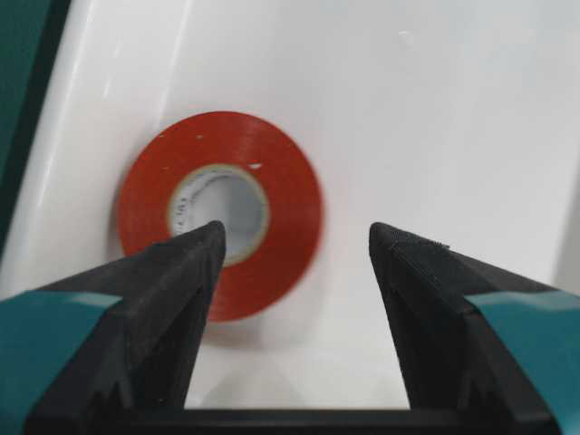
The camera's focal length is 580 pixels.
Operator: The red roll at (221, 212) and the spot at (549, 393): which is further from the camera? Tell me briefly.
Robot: Looks like the red roll at (221, 212).
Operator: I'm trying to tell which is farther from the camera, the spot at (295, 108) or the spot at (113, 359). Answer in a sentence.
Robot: That's the spot at (295, 108).
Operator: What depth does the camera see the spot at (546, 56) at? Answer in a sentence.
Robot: That's 8.0 in.
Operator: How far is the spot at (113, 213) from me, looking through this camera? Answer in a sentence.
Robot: That's 8.5 in.
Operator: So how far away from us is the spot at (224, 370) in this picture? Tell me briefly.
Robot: 8.4 in or so.
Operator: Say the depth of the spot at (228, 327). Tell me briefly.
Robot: Depth: 8.4 in.
